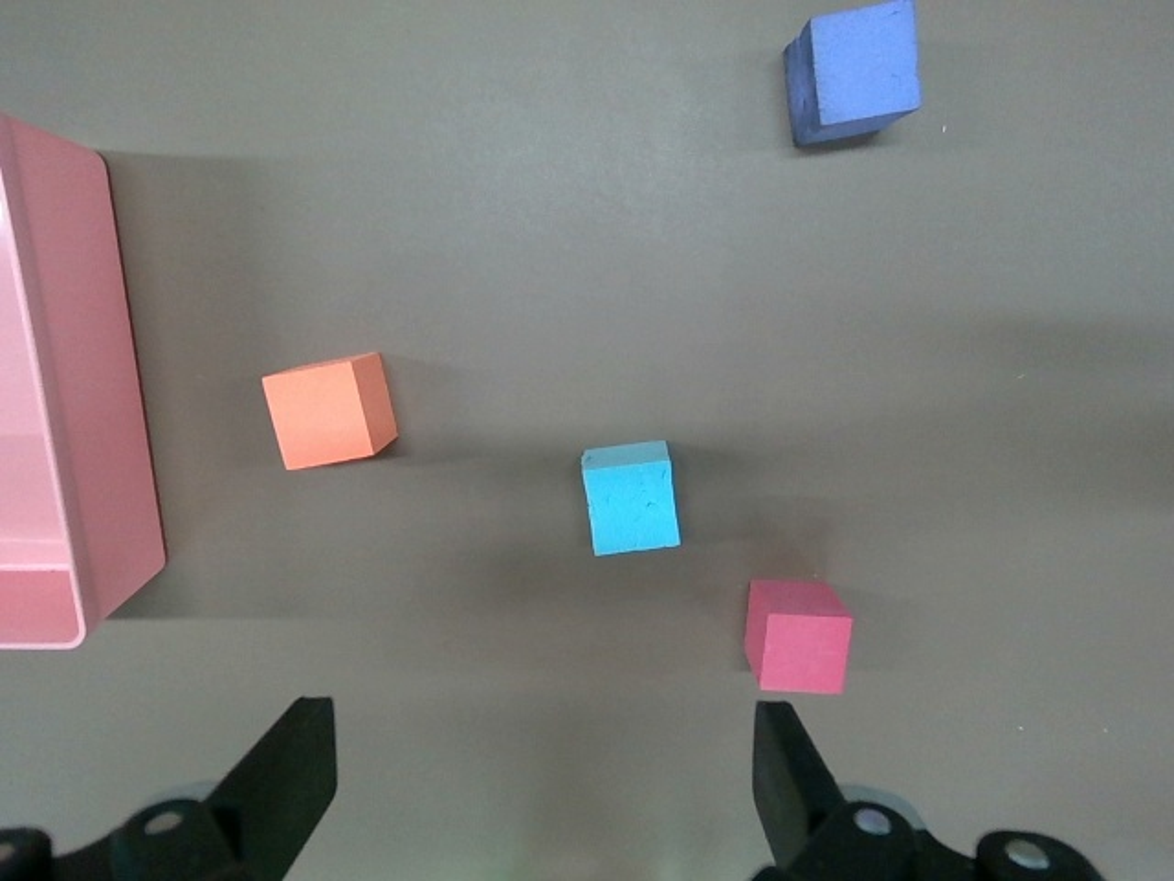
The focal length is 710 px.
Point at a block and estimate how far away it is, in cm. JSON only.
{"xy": [853, 83], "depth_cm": 40.6}
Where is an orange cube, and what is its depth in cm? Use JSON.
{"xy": [332, 413], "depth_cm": 45.2}
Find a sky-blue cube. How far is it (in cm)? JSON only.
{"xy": [626, 478], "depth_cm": 46.0}
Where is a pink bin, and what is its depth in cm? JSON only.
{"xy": [79, 505], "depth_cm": 43.6}
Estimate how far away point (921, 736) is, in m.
0.571
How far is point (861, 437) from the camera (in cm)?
51.4
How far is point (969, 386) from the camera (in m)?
0.505
